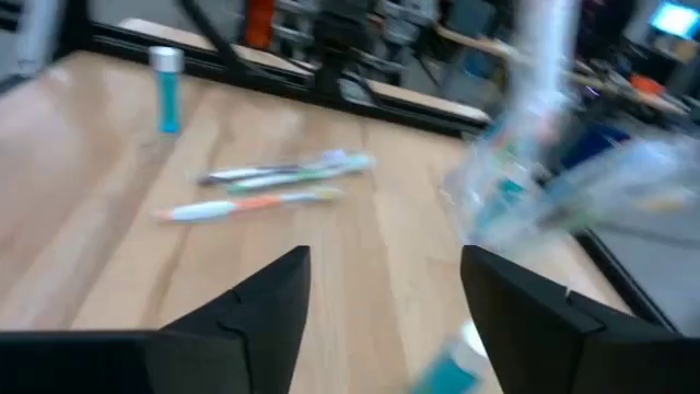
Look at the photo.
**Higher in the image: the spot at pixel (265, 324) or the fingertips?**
the fingertips

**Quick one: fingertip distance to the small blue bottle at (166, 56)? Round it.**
37 centimetres

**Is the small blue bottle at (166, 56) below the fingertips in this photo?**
no

